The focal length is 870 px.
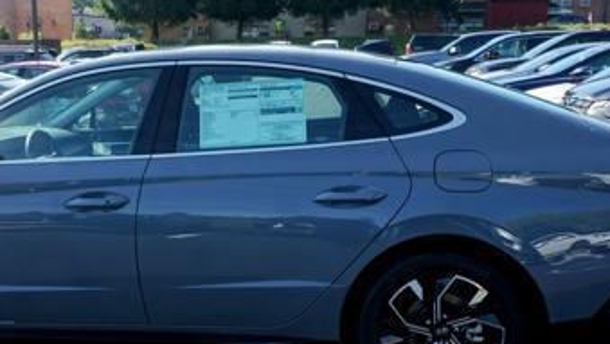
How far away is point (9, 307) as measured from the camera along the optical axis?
412 cm

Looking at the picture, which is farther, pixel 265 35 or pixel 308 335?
pixel 265 35

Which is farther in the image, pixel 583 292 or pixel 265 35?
pixel 265 35

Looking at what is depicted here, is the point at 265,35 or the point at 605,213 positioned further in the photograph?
the point at 265,35

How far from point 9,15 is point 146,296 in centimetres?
7168

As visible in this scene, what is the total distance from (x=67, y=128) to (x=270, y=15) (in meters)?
54.8

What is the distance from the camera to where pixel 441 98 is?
404 centimetres

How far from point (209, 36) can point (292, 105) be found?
60151 mm

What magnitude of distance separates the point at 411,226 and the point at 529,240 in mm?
500

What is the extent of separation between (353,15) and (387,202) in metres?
58.9

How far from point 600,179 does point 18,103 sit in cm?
270

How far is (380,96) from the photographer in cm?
405

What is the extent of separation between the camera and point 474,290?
154 inches

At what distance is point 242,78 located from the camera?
13.6 feet

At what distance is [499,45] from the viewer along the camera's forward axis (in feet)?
80.0

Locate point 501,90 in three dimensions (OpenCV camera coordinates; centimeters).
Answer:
(91, -38, 423)

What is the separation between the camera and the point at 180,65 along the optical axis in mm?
4179

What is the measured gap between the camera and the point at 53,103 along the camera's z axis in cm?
422

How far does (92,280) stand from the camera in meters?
4.02

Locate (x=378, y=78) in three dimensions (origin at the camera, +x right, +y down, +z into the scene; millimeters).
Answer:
(334, -428, 4086)

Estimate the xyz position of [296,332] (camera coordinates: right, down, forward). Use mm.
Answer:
(-42, 733, 3995)
